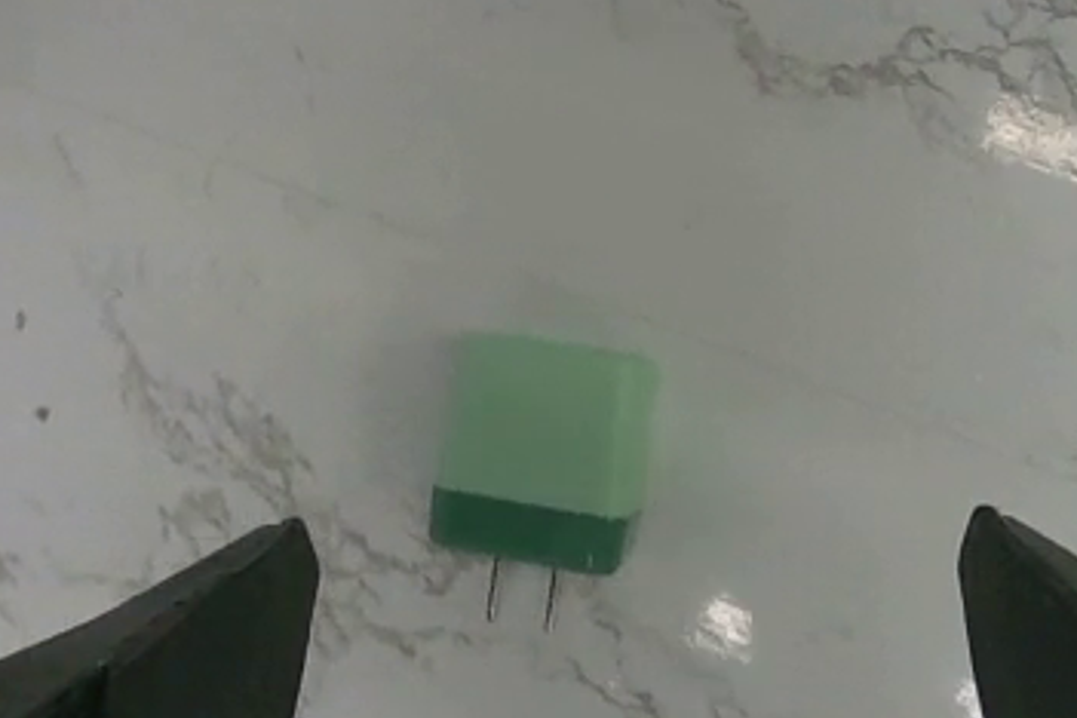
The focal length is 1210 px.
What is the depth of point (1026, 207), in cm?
24.9
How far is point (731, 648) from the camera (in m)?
0.265
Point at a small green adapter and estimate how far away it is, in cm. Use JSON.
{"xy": [544, 474], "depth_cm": 24.0}
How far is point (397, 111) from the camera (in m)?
0.267
